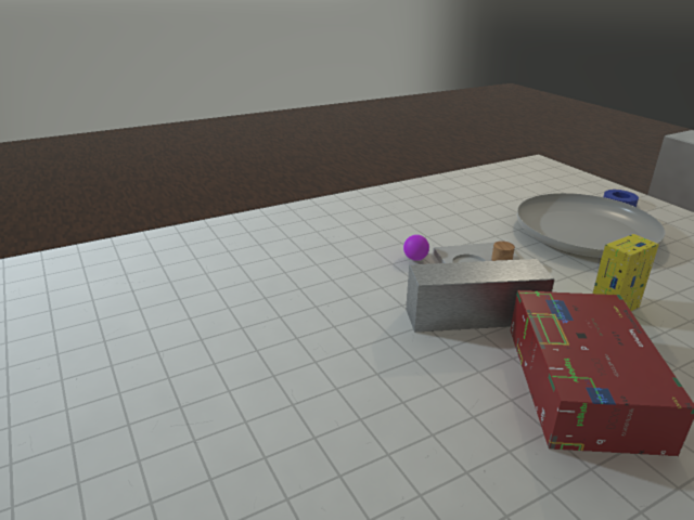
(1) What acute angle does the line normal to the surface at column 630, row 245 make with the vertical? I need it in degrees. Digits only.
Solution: 0
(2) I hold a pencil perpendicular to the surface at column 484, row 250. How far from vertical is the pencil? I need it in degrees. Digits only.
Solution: 0
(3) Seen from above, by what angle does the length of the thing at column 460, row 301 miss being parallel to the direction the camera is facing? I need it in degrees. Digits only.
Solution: 83
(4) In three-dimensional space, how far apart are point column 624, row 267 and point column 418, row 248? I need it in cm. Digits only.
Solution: 28
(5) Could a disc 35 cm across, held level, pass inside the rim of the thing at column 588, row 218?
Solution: nope
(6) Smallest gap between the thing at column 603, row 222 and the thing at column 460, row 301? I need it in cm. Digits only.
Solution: 15
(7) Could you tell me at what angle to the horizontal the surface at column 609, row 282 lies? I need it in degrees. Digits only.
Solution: 90
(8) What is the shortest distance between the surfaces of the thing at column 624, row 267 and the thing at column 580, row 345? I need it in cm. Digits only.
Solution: 4
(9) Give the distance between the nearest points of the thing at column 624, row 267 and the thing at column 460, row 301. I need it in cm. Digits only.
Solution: 7
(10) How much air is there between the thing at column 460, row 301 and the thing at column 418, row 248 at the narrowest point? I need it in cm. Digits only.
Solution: 12
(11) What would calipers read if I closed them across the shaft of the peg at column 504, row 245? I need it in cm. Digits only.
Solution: 3
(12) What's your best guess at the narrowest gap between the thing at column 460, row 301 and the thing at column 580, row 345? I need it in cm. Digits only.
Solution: 1
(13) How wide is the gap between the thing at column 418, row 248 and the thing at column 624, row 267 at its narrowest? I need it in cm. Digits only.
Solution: 23
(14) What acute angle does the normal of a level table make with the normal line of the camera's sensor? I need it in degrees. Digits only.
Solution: 61
